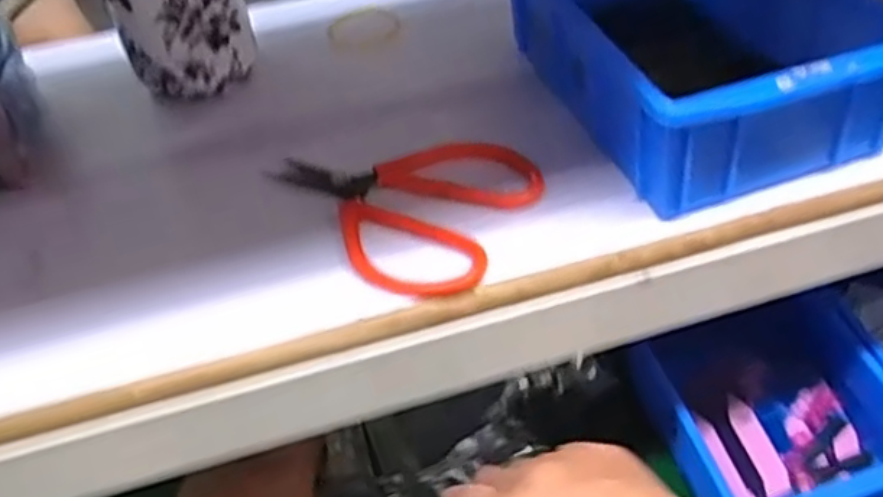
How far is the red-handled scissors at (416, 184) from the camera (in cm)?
38.9
